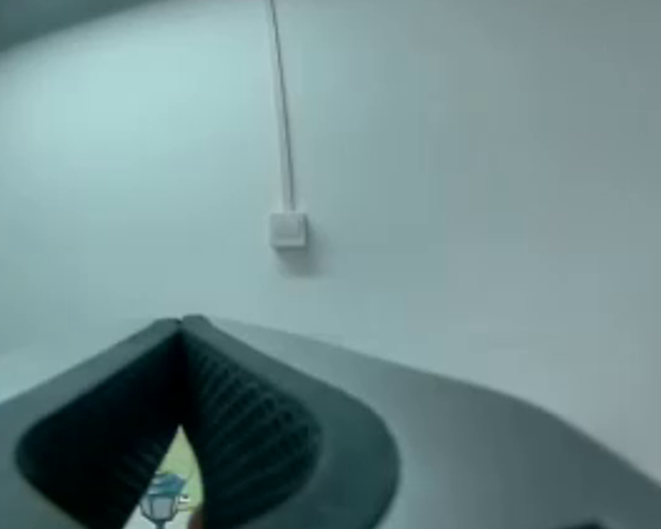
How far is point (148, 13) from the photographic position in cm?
103.3

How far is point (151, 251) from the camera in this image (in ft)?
3.393

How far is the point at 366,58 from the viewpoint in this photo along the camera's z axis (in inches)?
40.19

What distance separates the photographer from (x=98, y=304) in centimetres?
104.2

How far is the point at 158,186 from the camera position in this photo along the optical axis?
1033 mm

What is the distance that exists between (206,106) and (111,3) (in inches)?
26.60

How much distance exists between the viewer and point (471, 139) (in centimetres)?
102.0

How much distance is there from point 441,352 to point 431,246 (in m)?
0.256

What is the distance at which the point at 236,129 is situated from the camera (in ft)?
3.374

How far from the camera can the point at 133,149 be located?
103.4cm

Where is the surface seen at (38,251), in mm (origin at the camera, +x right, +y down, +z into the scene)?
(-955, 22, 1046)

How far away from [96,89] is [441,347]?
52.28 inches

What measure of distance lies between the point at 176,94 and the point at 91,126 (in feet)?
1.120

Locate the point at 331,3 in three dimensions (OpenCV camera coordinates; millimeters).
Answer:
(59, -781, 1022)

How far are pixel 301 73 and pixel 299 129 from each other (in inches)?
6.85

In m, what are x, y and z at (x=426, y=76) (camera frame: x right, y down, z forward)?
(0.297, -0.494, 1.019)

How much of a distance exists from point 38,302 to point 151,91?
828 mm

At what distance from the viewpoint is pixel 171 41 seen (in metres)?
1.031
